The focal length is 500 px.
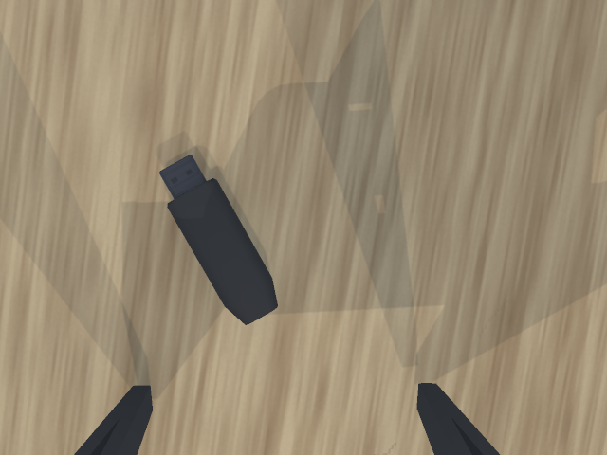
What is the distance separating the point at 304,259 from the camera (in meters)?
0.117

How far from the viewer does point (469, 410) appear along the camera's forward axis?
0.123 meters

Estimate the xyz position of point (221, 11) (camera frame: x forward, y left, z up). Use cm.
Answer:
(11.1, 1.8, 4.8)

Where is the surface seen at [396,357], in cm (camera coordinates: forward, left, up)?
(12.1, -2.2, -3.1)

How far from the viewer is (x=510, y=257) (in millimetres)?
122

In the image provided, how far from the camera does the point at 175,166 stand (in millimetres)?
108

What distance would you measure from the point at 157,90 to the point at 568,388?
12.1 centimetres

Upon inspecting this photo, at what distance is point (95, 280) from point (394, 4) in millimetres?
93

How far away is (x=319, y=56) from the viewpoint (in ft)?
0.375

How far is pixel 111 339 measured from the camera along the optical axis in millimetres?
113

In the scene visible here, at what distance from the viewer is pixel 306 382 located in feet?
0.390

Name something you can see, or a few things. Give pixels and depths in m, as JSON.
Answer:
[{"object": "plug", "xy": [219, 242], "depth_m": 0.107}]

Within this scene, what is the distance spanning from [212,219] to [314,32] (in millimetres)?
48

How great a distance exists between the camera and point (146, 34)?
110 millimetres

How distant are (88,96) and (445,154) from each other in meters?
0.083
